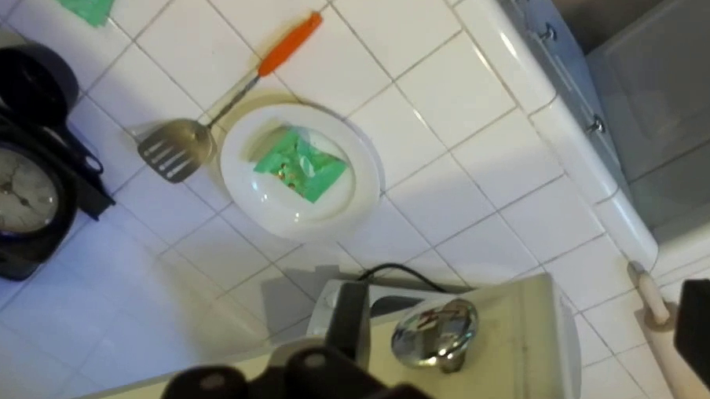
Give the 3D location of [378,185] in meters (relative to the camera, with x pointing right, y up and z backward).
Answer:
(0.032, 0.018, -0.752)

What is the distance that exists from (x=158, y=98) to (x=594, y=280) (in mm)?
635

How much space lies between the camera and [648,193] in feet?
2.804

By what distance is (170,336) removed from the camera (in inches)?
35.24

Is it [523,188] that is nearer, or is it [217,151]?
[523,188]

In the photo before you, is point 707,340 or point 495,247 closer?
point 707,340

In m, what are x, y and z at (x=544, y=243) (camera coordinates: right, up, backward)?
(0.260, -0.060, -0.767)

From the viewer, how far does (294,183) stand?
76.2cm

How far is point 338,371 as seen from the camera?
0.112 m

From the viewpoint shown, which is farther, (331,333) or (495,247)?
(495,247)

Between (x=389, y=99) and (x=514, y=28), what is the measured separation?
0.166 metres

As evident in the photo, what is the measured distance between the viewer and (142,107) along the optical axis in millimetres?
781

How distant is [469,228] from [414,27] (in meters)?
0.282

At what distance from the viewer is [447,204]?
0.766 metres

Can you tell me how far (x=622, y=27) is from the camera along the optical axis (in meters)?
1.505

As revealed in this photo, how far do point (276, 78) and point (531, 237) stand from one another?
15.37 inches

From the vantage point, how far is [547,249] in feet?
2.536

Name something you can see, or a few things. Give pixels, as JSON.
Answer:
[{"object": "shiny round knob", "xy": [436, 334]}]
